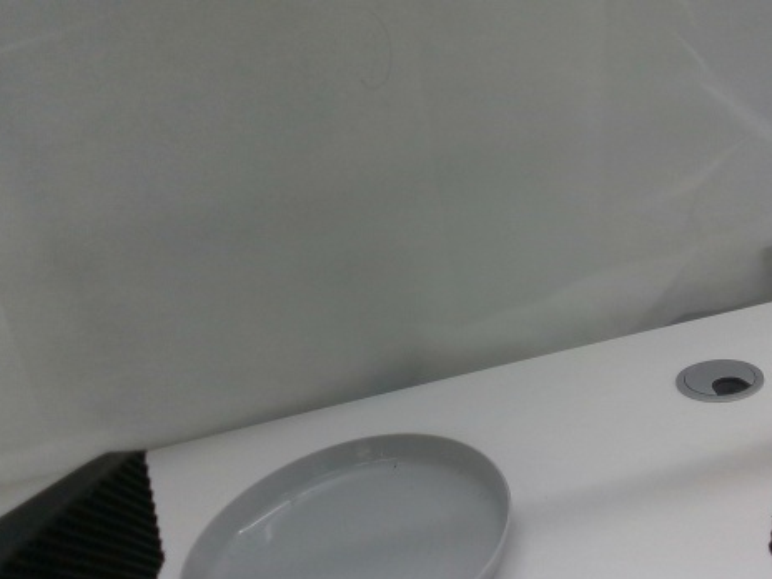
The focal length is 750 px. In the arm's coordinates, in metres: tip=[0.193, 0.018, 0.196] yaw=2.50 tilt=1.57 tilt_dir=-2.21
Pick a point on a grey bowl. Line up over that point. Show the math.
Grey bowl: pixel (351, 516)
Where the gripper would land: below the picture
Offset right in the picture ≈ -0.095 m
Offset up in the picture ≈ 0.285 m
Picture right, in the arm's axes = (cos(yaw), sin(yaw)) = (cos(2.50), sin(2.50)) = (-0.801, 0.598)
Picture up, in the arm's axes = (-sin(yaw), cos(yaw)) = (-0.598, -0.801)
Move = offset right × picture right + offset up × picture up = -0.095 × (-0.801, 0.598) + 0.285 × (-0.598, -0.801) = (-0.094, -0.285) m
Target = tip + move = (0.193, 0.018) + (-0.094, -0.285) = (0.099, -0.267) m
Distance to move = √((-0.094)² + (-0.285)²) = 0.300 m
Lined up already (within 0.02 m)? 0.300 ≥ 0.02, so no
